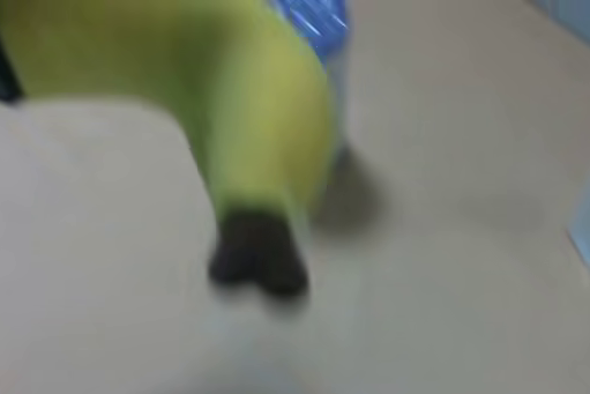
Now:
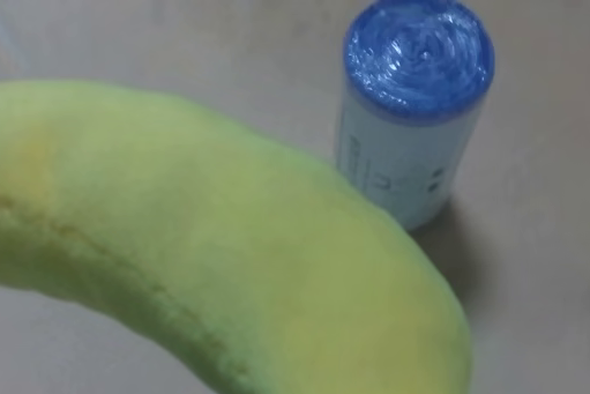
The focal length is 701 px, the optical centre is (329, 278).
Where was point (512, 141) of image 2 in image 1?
[396, 104]
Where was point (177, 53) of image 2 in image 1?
hidden
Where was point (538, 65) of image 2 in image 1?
[412, 47]
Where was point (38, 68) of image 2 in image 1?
hidden
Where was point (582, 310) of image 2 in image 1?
[462, 221]
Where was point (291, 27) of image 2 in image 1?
hidden
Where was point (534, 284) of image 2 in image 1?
[423, 207]
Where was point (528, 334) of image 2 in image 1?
[421, 243]
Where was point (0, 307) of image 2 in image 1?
out of view
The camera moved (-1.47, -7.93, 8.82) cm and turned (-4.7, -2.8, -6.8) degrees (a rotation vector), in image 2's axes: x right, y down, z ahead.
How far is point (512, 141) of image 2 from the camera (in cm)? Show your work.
In image 1: (396, 104)
Lens distortion: small
With the camera's turn undone = (396, 104) rotated by (4.7, 2.8, 6.8) degrees = (457, 52)
Parallax in y = 52 - 141 = -89 px
Pixels from centre = 52 - 278 = -226 px
Depth = (focal length * move down - pixels from centre * move ahead) / parallax = (701 * (-7.93) - (-226) * 8.82) / (-89) = (-5558.93 - (-1993.32)) / (-89) = -3565.61 / (-89) = 40.1 cm
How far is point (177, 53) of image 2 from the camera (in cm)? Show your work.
In image 1: hidden, so can't triangulate
Depth ~ 40.9 cm
